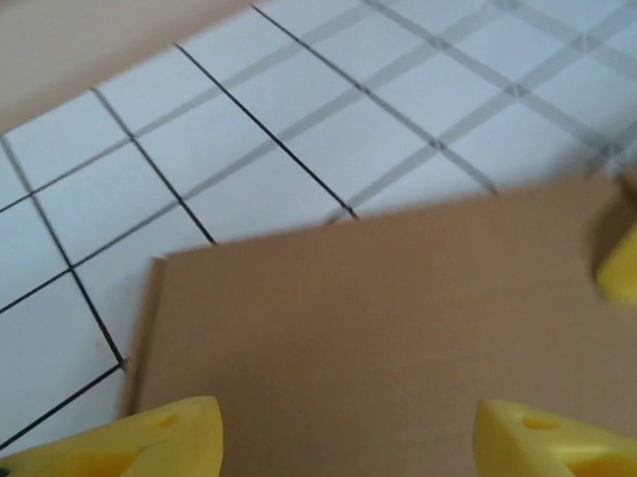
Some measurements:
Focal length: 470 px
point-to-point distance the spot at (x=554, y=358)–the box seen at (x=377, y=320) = 86 millimetres
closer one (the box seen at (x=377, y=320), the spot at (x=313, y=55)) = The box seen at (x=377, y=320)
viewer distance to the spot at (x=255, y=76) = 480 millimetres
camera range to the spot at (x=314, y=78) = 469 millimetres
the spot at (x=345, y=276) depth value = 266 millimetres
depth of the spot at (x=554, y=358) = 214 millimetres
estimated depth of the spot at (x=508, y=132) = 399 millimetres
